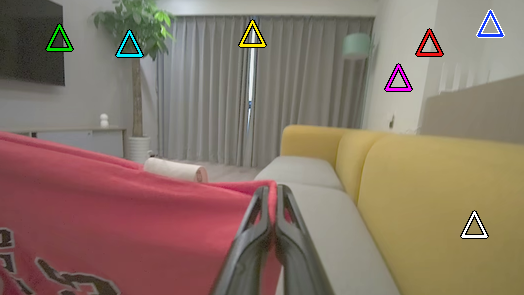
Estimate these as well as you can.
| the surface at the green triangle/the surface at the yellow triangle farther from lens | the surface at the yellow triangle |
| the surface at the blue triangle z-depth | 1.3 meters |
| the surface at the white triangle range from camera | 0.4 meters |
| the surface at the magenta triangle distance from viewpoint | 1.9 meters |
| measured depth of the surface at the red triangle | 1.4 meters |
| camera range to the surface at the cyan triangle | 3.0 meters |
